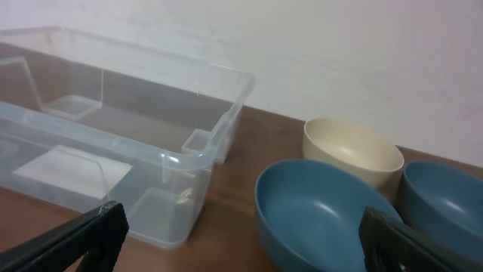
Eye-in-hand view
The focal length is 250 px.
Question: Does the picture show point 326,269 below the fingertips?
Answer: Yes

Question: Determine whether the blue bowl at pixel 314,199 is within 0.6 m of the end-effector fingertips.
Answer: Yes

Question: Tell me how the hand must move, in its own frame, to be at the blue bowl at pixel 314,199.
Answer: Right 0.11 m; down 0.16 m; forward 0.21 m

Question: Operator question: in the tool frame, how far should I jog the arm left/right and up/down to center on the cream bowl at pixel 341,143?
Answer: Right 0.20 m; down 0.15 m

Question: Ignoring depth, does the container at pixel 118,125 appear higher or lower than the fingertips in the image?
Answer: Higher

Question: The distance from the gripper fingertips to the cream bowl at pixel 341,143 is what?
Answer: 0.45 m

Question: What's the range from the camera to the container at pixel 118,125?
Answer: 0.44 m

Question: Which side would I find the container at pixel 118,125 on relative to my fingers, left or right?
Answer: Left

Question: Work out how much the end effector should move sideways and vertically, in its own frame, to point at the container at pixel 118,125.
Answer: Left 0.22 m; down 0.09 m

